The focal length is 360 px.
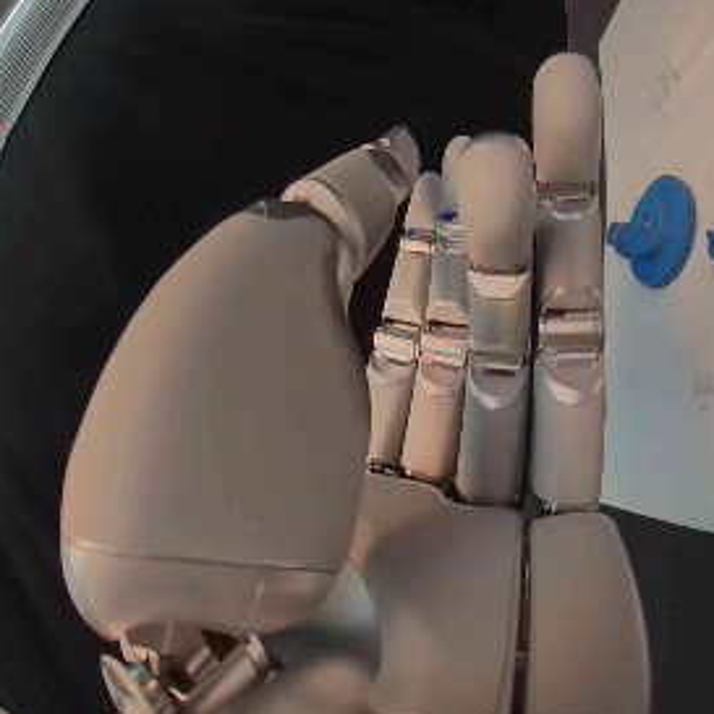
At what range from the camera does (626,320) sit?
0.732 feet

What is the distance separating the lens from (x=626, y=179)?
0.229 meters

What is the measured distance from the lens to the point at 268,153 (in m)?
0.679

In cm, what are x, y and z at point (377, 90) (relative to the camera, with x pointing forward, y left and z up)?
(67.6, -5.0, 45.2)

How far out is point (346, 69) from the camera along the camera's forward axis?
68.4 cm

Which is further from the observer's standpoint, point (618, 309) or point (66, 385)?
point (66, 385)

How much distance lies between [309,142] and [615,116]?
1.893 ft

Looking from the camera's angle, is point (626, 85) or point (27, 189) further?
point (27, 189)

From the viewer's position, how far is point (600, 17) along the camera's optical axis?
0.901 feet

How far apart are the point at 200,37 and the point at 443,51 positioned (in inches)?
24.93

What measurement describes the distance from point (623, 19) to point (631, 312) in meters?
0.238

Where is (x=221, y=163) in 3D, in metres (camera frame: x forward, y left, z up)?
(0.684, 0.293, 0.325)

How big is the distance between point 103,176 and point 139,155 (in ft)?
0.386

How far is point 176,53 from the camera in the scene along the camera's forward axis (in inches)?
28.47

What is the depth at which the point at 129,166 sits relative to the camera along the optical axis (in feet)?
2.306

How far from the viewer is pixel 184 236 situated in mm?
674

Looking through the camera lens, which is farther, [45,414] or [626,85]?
[45,414]

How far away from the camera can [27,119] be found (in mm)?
759

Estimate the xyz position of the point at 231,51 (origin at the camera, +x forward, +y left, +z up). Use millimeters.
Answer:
(710, 310, 595)

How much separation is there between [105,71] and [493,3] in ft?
3.618

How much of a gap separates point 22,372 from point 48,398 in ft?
0.402
